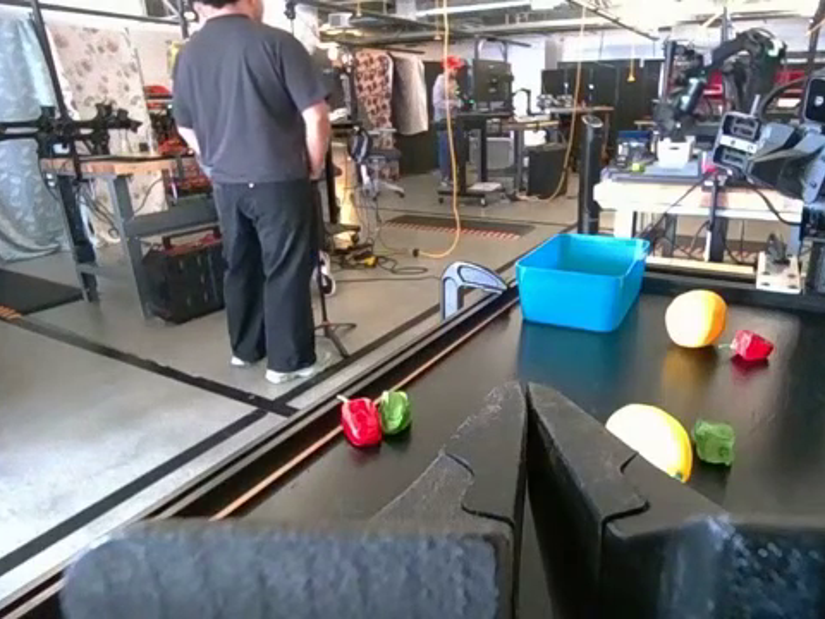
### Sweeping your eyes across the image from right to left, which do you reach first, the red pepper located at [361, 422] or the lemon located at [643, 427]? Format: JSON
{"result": "the lemon"}

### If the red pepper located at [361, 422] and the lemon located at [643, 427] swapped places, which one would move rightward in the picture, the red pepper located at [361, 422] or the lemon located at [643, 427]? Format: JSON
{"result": "the red pepper"}

